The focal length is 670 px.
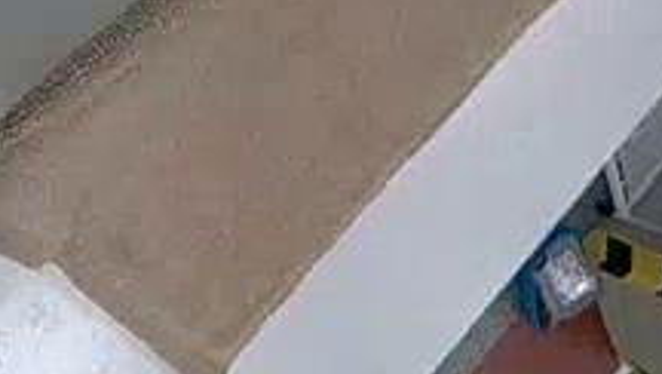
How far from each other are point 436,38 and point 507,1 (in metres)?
0.06

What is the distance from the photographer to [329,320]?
0.47 metres

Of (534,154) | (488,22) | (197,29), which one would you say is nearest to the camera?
(197,29)

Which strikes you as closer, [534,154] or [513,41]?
[513,41]

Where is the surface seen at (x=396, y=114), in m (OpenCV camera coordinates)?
(0.040, -0.047, 0.443)

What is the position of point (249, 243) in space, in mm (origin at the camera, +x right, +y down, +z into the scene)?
(-50, 34, 400)

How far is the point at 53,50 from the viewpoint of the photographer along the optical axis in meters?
0.29

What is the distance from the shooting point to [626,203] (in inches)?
91.44

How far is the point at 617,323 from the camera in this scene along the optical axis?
8.608ft

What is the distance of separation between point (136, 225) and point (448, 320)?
29.6cm

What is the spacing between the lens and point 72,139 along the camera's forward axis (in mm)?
308

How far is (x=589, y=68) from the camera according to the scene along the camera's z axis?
0.57m

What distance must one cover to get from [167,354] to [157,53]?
0.18 metres

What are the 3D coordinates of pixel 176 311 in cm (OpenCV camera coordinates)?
(-9.0, 7.2, 38.0)

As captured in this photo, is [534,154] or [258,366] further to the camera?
[534,154]

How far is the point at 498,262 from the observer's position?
0.57m

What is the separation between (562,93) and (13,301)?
43.2cm

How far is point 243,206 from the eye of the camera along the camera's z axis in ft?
1.28

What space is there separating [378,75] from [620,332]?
2.52m

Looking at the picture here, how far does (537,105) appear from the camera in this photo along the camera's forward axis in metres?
0.54

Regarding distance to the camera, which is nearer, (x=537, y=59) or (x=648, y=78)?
(x=537, y=59)

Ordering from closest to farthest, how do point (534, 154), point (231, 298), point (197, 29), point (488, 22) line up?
point (197, 29) → point (231, 298) → point (488, 22) → point (534, 154)

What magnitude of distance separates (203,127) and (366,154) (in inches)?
4.80
